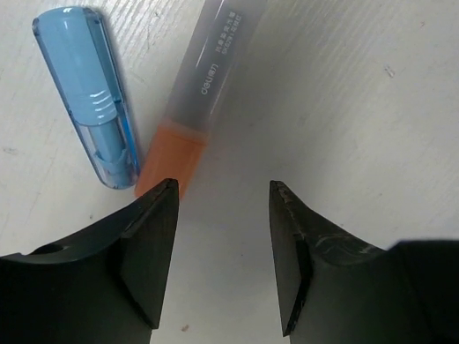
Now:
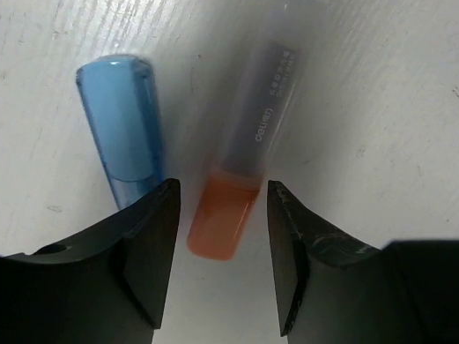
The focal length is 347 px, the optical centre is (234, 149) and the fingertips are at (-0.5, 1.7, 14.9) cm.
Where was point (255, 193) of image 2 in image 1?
[202, 146]
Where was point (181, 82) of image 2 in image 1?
[138, 37]
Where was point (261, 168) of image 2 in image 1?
[207, 122]
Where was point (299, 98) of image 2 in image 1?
[247, 59]
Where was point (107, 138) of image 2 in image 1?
[69, 84]
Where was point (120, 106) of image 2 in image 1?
[80, 50]
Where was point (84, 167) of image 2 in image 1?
[42, 111]
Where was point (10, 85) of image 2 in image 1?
out of view
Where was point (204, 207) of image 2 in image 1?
[152, 154]
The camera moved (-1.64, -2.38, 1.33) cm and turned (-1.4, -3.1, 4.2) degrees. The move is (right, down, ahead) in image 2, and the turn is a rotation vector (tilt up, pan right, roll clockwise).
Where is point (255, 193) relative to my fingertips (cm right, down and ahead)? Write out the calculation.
Match in image 1: (202, 146)
Lens distortion: small
Corrected for the turn = (202, 146) rotated by (1.4, 3.1, -4.2) degrees = (220, 139)
Shift in y = 139 - 193 = -54 px
Pixels from centre = 139 - 149 = -10 px
Depth = (focal length * move down - pixels from centre * move ahead) / shift = (347 * (-2.38) - (-10) * 1.33) / (-54) = (-825.86 - (-13.3)) / (-54) = -812.56 / (-54) = 15.0 cm
Right of the camera = (x - centre x) * depth / focal length = (255 - 234) * 15.0 / 347 = 0.9 cm
Down from the camera = (y - centre y) * depth / focal length = (193 - 149) * 15.0 / 347 = 1.9 cm
From the fingertips = (right, down, depth) - fingertips = (0.9, 1.9, 15.0) - (-0.5, 1.7, 14.9) = (1.4, 0.2, 0.1) cm
Between the fingers? yes
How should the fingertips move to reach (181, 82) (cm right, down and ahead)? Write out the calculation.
Match in image 1: (138, 37)
Lens distortion: small
Corrected for the turn = (138, 37) rotated by (1.4, 3.1, -4.2) degrees = (149, 36)
Shift in y = 36 - 82 = -46 px
Pixels from centre = 36 - 149 = -113 px
Depth = (focal length * move down - pixels from centre * move ahead) / shift = (347 * (-2.38) - (-113) * 1.33) / (-46) = (-825.86 - (-150.29)) / (-46) = -675.57 / (-46) = 14.7 cm
Right of the camera = (x - centre x) * depth / focal length = (181 - 234) * 14.7 / 347 = -2.2 cm
Down from the camera = (y - centre y) * depth / focal length = (82 - 149) * 14.7 / 347 = -2.8 cm
From the fingertips = (right, down, depth) - fingertips = (-2.2, -2.8, 14.7) - (-0.5, 1.7, 14.9) = (-1.7, -4.5, -0.2) cm
Between the fingers? no
